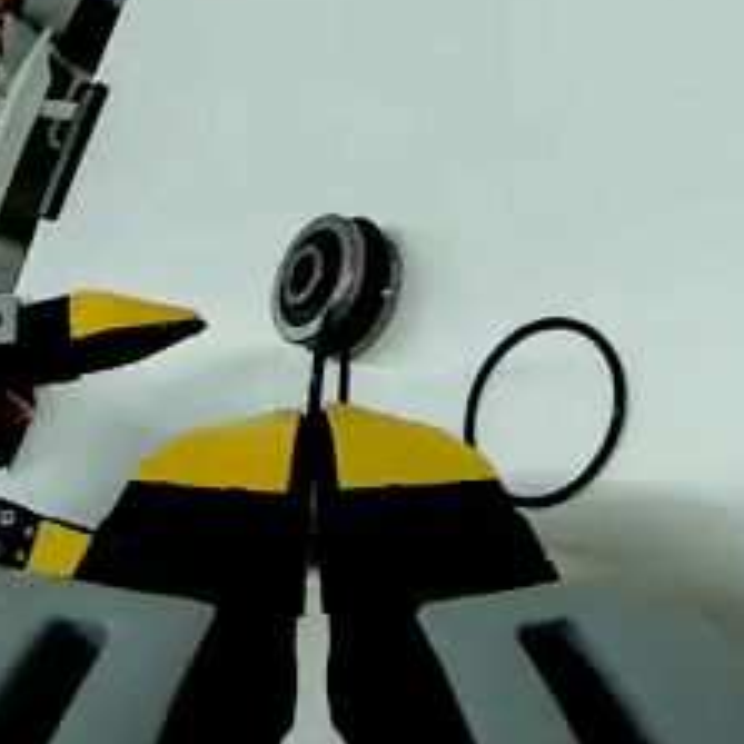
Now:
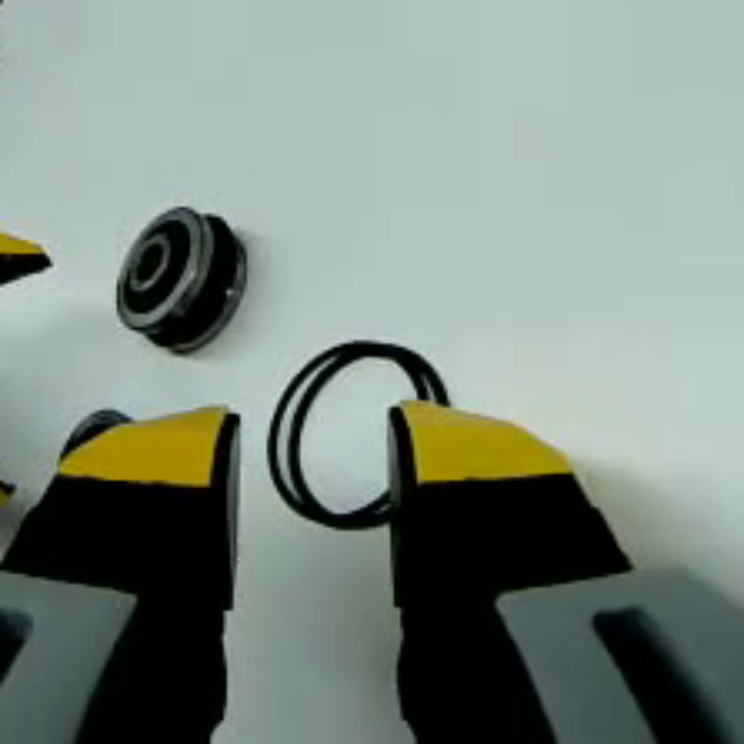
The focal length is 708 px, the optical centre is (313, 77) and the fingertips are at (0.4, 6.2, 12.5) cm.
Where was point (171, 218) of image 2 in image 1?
[319, 227]
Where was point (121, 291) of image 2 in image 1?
[276, 305]
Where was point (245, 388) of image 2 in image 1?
[418, 385]
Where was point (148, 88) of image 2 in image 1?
[270, 105]
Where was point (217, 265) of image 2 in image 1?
[371, 268]
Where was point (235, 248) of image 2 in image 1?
[387, 249]
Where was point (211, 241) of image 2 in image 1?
[363, 245]
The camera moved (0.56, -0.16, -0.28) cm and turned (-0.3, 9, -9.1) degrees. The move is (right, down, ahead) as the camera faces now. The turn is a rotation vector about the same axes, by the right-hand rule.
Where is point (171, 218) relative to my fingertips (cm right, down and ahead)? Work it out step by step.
In image 1: (319, 227)
Lens distortion: too large to triangulate
Depth ≈ 21.2 cm
Right of the camera ≈ -4.4 cm
Down from the camera ≈ 4.3 cm
Offset = (right, down, depth) − fingertips = (-4.4, 4.3, 21.2) − (0.4, 6.2, 12.5) = (-4.8, -1.9, 8.7) cm
Is that point where the fingertips would close? no
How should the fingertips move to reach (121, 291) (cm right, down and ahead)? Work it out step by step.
In image 1: (276, 305)
Lens distortion: too large to triangulate
Depth ≈ 20.8 cm
Right of the camera ≈ -6.0 cm
Down from the camera ≈ 6.7 cm
Offset = (right, down, depth) − fingertips = (-6.0, 6.7, 20.8) − (0.4, 6.2, 12.5) = (-6.4, 0.5, 8.3) cm
Is that point where the fingertips would close? no
